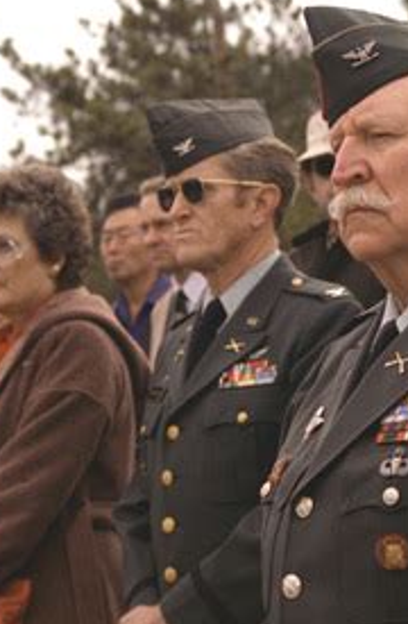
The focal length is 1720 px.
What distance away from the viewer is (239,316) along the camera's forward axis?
3912 mm

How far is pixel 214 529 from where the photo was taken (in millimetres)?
3738

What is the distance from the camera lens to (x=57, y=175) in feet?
15.9

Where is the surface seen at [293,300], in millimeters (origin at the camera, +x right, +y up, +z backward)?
(201, 26, -3862)

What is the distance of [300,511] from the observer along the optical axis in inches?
101

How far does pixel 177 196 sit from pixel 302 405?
121 cm

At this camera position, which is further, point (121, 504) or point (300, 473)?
point (121, 504)

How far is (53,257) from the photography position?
4.75 m

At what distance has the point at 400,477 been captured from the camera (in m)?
2.42

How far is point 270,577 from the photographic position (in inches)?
106

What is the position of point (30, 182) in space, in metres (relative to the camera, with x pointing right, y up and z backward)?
(-0.48, 0.36, -4.77)

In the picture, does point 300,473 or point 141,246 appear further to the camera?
point 141,246

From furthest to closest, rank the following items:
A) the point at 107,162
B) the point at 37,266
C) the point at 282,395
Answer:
the point at 107,162 > the point at 37,266 > the point at 282,395

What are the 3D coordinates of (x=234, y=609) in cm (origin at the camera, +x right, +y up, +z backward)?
(6, -60, -351)

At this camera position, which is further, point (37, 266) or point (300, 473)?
point (37, 266)

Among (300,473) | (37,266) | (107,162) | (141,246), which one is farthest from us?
(107,162)

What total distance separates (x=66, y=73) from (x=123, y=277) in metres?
18.7

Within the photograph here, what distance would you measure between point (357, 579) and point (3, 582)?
80.0 inches

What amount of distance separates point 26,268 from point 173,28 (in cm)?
2115

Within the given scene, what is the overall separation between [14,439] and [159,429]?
0.60m

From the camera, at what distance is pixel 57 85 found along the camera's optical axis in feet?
82.1

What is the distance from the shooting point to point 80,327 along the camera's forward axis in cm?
450

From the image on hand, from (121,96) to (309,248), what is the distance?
2007 cm
